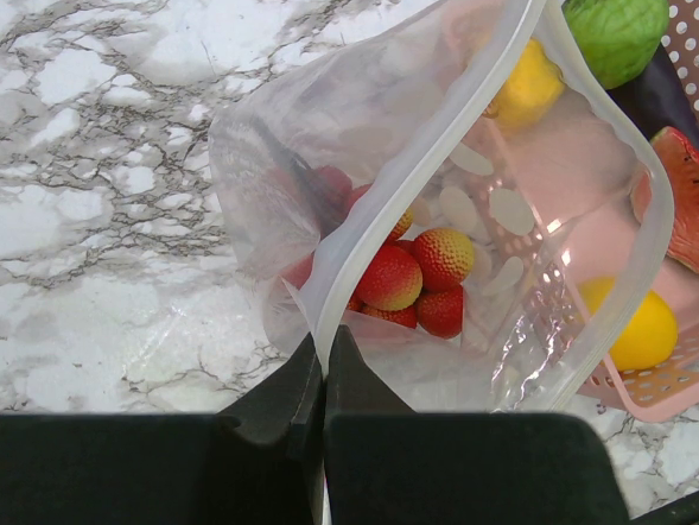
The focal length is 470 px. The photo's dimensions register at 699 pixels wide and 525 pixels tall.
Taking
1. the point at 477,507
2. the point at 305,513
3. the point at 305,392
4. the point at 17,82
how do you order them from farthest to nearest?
the point at 17,82 → the point at 305,392 → the point at 305,513 → the point at 477,507

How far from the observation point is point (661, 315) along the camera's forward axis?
1.030 feet

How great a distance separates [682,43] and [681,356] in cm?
24.4

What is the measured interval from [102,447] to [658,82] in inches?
17.55

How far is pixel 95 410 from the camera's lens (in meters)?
0.317

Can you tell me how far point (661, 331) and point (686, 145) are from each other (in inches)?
5.36

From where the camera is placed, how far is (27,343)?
1.051 feet

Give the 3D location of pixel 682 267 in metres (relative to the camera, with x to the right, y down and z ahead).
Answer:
(0.279, 0.004, 0.384)

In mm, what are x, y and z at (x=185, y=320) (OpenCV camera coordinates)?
(-118, 42, 335)

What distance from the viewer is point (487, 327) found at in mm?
341

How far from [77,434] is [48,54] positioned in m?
0.427

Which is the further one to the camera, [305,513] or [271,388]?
[271,388]

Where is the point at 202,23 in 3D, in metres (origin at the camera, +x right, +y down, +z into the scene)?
(-0.119, -0.193, 0.379)

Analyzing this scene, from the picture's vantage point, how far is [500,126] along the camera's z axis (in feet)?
1.125

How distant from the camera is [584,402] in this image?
14.04 inches

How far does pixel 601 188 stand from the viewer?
38.6cm

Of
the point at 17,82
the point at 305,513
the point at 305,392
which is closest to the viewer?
the point at 305,513

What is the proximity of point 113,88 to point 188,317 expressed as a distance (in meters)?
0.188

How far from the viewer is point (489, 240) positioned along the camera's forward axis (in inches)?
13.64

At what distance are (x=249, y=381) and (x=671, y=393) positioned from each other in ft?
0.901

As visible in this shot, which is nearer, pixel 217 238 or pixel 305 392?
pixel 305 392

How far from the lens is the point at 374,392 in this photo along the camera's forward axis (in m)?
0.088

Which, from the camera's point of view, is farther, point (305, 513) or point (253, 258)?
point (253, 258)
